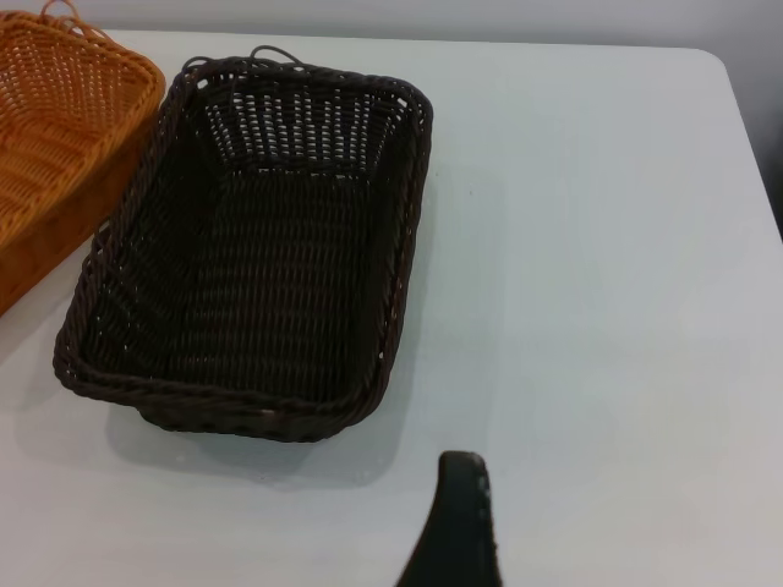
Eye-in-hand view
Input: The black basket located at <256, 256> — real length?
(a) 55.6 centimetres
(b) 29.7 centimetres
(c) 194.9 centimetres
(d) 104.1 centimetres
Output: b
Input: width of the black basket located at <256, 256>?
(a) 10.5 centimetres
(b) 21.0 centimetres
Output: b
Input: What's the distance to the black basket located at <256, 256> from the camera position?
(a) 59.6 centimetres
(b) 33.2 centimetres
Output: a
